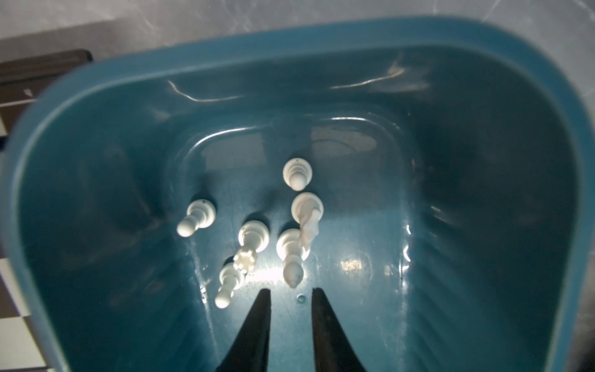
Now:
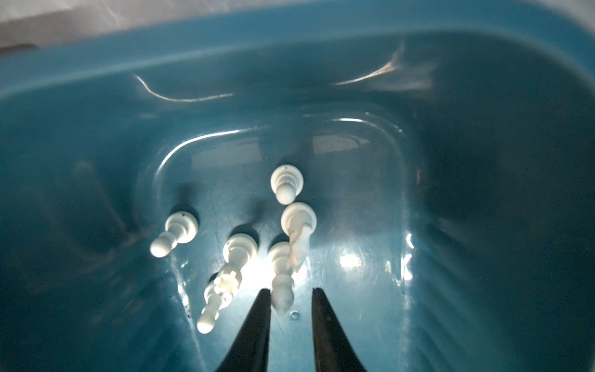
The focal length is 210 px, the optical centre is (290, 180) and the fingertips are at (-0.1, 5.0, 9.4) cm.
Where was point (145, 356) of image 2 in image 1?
[164, 333]
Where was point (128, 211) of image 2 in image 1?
[154, 197]
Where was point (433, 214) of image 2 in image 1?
[428, 203]
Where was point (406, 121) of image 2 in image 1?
[403, 119]
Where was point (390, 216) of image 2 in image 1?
[389, 206]
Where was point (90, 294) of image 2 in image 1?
[118, 273]
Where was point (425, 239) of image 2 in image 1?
[422, 226]
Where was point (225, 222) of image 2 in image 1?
[240, 209]
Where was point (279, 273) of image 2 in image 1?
[289, 254]
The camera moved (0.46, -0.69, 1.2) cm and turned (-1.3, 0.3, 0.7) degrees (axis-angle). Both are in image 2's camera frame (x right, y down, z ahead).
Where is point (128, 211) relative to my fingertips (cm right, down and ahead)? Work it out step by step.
Same point in image 1: (154, 197)
Lens distortion: small
Corrected for the turn = (154, 197) rotated by (1.3, -0.3, -0.7) degrees = (153, 194)
Disparity in x = 153 − 128 = 25 px
Pixels from centre = 153 − 290 = -137 px
Depth = (focal length × move right − pixels from centre × move ahead) ÷ disparity = (210 × 0.46 − (-137) × 1.2) ÷ 25 = (96.6 − (-164.4)) ÷ 25 = 261 ÷ 25 = 10.4 cm
Right of the camera = (x − centre x) × depth ÷ focal length = (128 − 290) × 10.4 ÷ 210 = -8.0 cm
Down from the camera = (y − centre y) × depth ÷ focal length = (211 − 180) × 10.4 ÷ 210 = 1.5 cm
Offset = (right, down, depth) − fingertips = (-8.0, 1.5, 10.4) − (-0.1, 5.0, 9.4) = (-7.9, -3.5, 1.0) cm
Between the fingers? no
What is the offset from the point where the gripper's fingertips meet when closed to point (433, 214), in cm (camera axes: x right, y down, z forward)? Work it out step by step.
Same point in image 1: (428, 203)
Lens distortion: small
Corrected for the turn = (428, 203) rotated by (1.3, -0.3, -0.7) degrees = (426, 196)
Disparity in y = 196 − 214 = -18 px
Pixels from centre = 196 − 180 = 16 px
Depth = (focal length × move down − pixels from centre × move ahead) ÷ disparity = (210 × (-0.69) − 16 × 1.2) ÷ (-18) = (-144.9 − 19.2) ÷ (-18) = -164.1 ÷ (-18) = 9.1 cm
Right of the camera = (x − centre x) × depth ÷ focal length = (433 − 290) × 9.1 ÷ 210 = 6.2 cm
Down from the camera = (y − centre y) × depth ÷ focal length = (214 − 180) × 9.1 ÷ 210 = 1.5 cm
Offset = (right, down, depth) − fingertips = (6.2, 1.5, 9.1) − (-0.1, 5.0, 9.4) = (6.3, -3.5, -0.3) cm
Between the fingers? no
